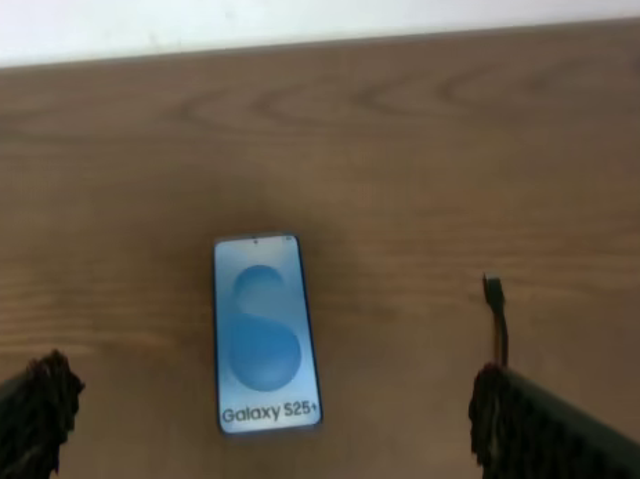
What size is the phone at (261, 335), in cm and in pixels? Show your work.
Real size ~ 15.2 cm
Edge pixels: (251, 237), (271, 428)
Apparent size = sqrt((271 - 251)**2 + (428 - 237)**2) = 192 px
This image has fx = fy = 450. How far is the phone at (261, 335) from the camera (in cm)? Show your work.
Depth = focal length * real size / apparent size = 450 * 15.2 / 192 = 35.6 cm
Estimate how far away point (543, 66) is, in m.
0.512
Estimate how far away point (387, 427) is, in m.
0.324
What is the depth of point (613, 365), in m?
0.344
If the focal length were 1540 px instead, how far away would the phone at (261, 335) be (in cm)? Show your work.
Depth = focal length * real size / apparent size = 1540 * 15.2 / 192 = 121.9 cm
